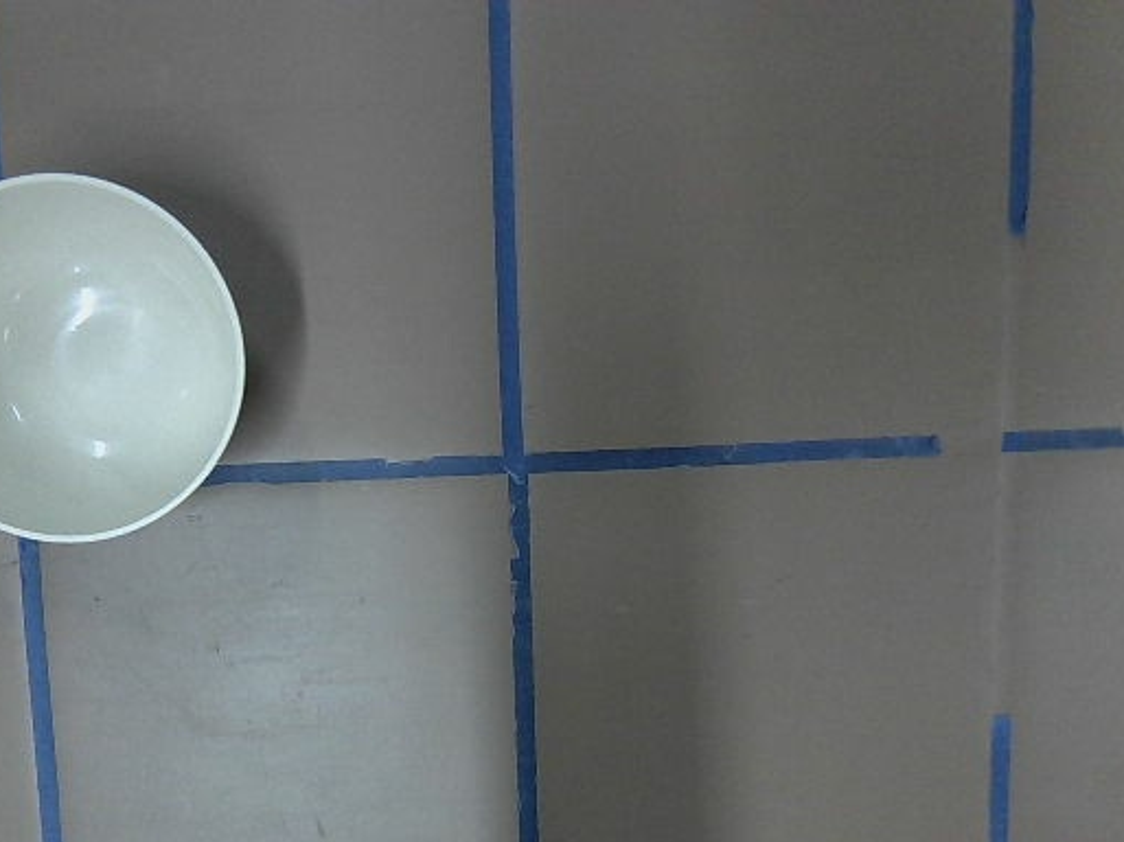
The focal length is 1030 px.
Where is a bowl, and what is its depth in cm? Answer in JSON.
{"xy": [62, 356], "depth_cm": 49.1}
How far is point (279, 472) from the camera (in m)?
0.50
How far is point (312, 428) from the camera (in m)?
0.50
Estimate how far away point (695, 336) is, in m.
0.49
